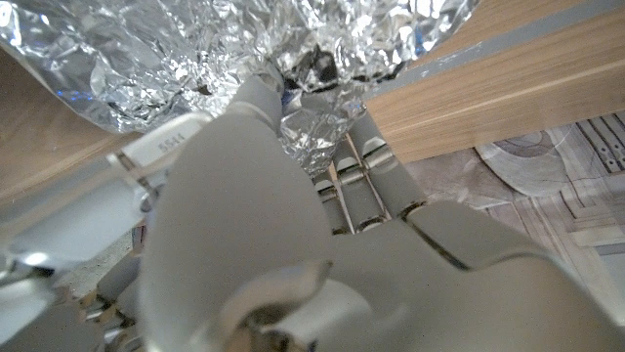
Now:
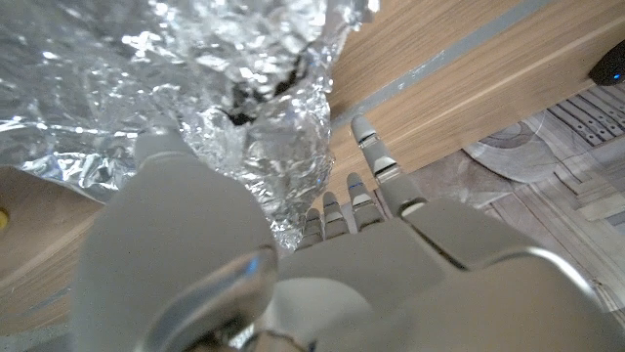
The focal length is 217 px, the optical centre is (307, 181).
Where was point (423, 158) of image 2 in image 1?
[431, 149]
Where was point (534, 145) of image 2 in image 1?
[549, 159]
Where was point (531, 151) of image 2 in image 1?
[544, 164]
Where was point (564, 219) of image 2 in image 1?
[554, 239]
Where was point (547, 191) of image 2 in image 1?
[546, 208]
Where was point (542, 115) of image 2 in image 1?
[568, 129]
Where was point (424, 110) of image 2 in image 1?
[444, 103]
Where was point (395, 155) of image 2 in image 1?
[403, 142]
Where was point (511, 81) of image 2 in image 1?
[547, 88]
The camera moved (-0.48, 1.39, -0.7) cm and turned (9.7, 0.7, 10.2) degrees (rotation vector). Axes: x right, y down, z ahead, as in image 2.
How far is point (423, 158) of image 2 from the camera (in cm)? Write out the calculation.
Same point in image 1: (431, 149)
Lens distortion: small
With the camera's turn undone = (431, 149) rotated by (-9.7, -0.7, -10.2) degrees = (421, 165)
Shift in y = 165 - 158 = 7 px, too small to triangulate
Depth ≈ 37.5 cm
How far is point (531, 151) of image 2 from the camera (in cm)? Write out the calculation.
Same point in image 1: (544, 164)
Lens distortion: small
With the camera's turn undone = (544, 164) rotated by (-9.7, -0.7, -10.2) degrees = (532, 160)
Shift in y = 160 - 151 = 9 px, too small to triangulate
Depth ≈ 34.4 cm
